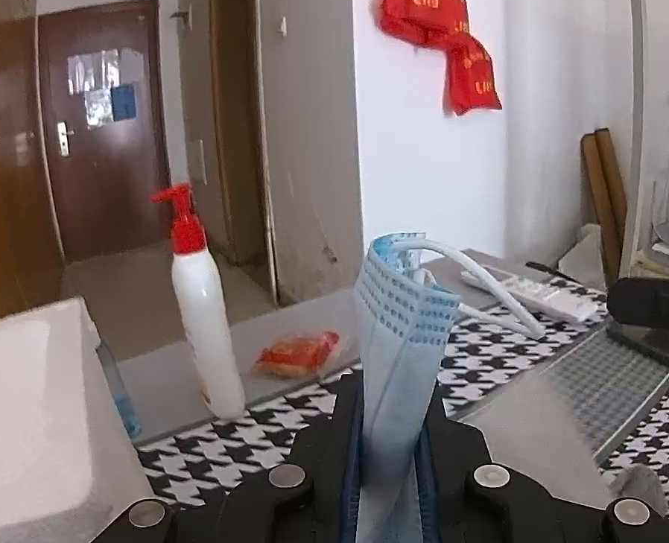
which one is more distant pixel x=118, y=337 or pixel x=460, y=489
pixel x=118, y=337

I need to know: is pixel x=224, y=126 over 1.1 m from the camera? True or false?
true

How far away does pixel x=88, y=42 sit from the point where this was shot in metres? Roughly is fine. Number only.
2.9

Let me check the distance from pixel x=460, y=489 to pixel x=118, y=337. Give it in metres. Roughly is fine. Number only.
2.4

